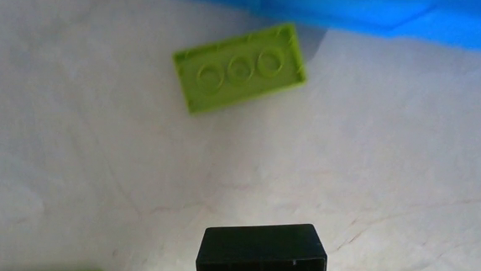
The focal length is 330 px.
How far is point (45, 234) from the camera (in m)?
0.176
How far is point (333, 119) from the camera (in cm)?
19.0
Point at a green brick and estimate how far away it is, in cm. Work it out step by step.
Location: (228, 71)
Edges: (181, 84), (300, 53)
Span in pixels = sqrt((300 - 181)^2 + (84 - 53)^2) = 123 px
Real span ≈ 6.3 cm
Distance from the camera = focal length * real span / span in pixels = 330 * 6.3 / 123 = 16.9 cm
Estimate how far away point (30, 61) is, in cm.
16.5
